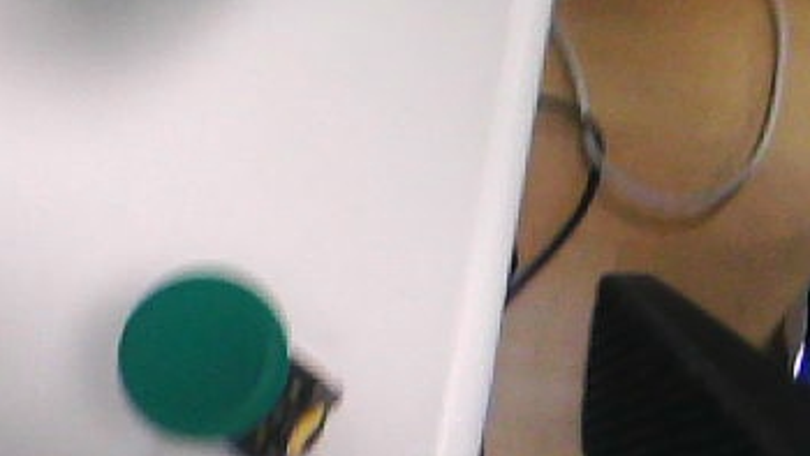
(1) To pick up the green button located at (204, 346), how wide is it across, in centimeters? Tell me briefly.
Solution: The width of the green button located at (204, 346) is 3.7 cm.
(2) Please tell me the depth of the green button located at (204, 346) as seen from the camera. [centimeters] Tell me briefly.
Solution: Looking through the camera, the green button located at (204, 346) is about 24.4 cm away.
